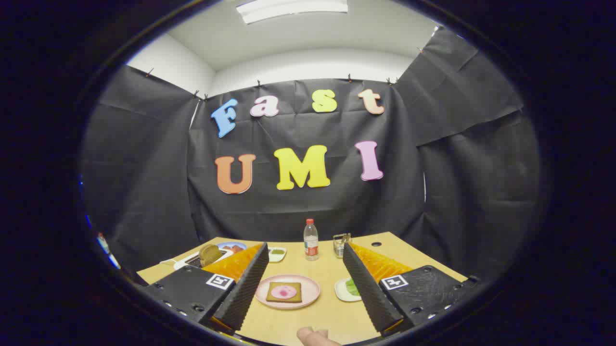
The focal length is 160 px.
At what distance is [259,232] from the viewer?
0.956 metres

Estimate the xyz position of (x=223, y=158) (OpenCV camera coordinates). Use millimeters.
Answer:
(-668, -157, 1015)

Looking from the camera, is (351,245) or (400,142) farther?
(400,142)

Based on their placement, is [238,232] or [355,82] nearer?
[238,232]

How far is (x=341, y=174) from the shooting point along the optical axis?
1037mm

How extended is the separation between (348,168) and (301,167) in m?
0.320

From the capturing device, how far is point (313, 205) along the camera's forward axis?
3.331ft

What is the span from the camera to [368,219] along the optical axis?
3.328ft

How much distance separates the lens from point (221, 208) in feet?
3.098

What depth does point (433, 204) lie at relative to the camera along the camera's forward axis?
824 millimetres

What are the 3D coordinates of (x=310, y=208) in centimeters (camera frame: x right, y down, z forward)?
(-1.5, 24.2, 101.1)

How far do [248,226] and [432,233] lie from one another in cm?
132.5

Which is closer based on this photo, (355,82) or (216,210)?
(216,210)

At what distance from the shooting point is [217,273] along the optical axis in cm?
6.9

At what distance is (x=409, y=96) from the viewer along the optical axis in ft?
2.995

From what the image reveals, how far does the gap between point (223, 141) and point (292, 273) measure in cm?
111.9

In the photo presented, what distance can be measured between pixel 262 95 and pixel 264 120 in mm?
303

